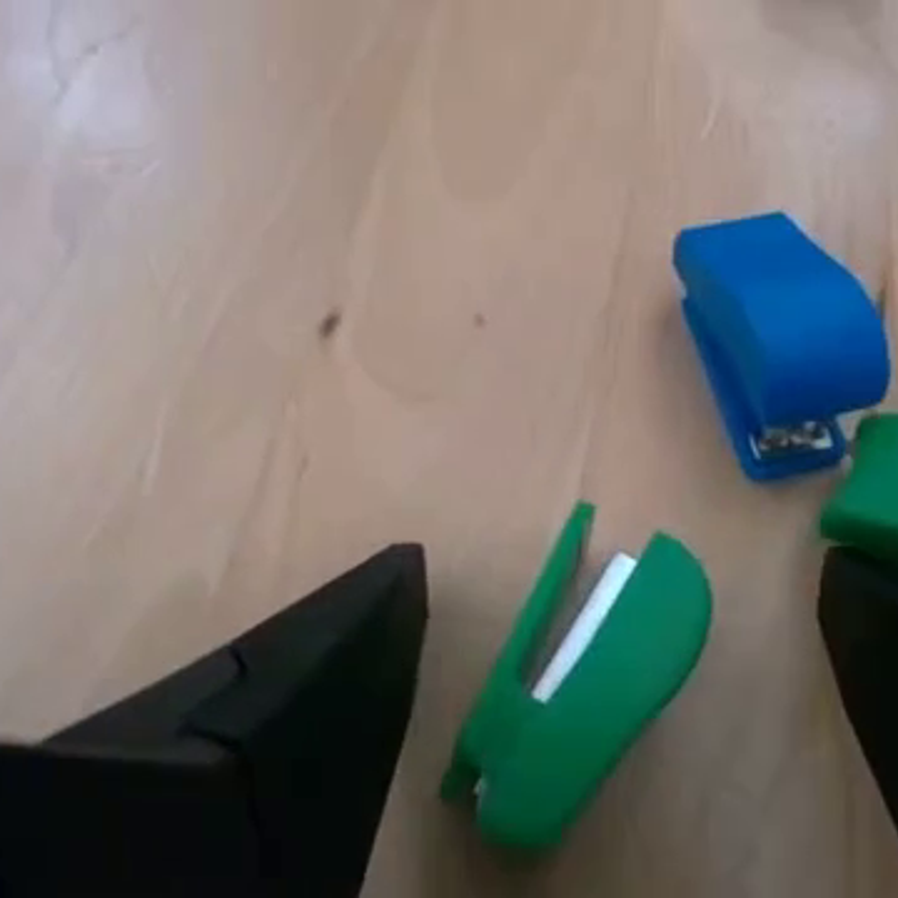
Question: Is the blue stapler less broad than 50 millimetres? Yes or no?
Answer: yes

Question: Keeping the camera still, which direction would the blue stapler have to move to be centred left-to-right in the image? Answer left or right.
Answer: left

